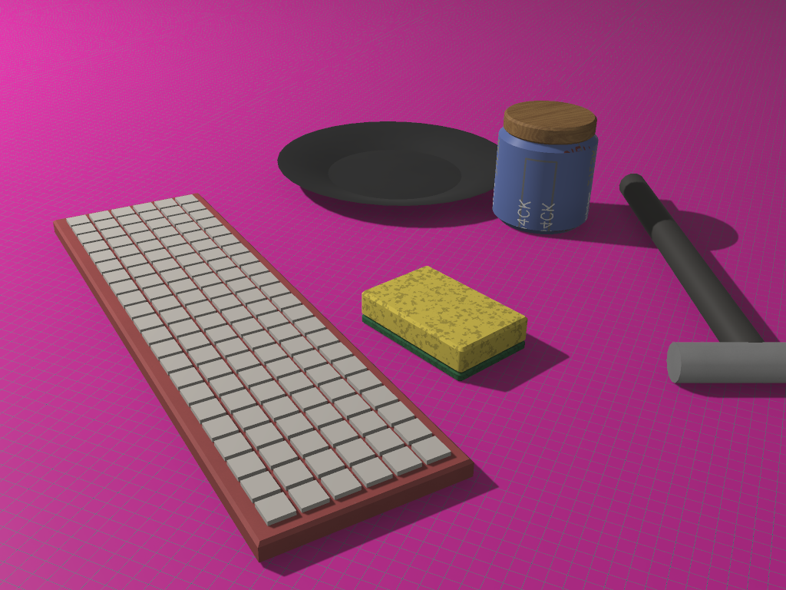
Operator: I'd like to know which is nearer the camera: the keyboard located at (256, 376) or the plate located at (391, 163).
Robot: It's the keyboard.
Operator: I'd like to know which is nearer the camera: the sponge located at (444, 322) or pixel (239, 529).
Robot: It's pixel (239, 529).
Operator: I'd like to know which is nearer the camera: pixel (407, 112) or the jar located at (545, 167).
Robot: It's the jar located at (545, 167).
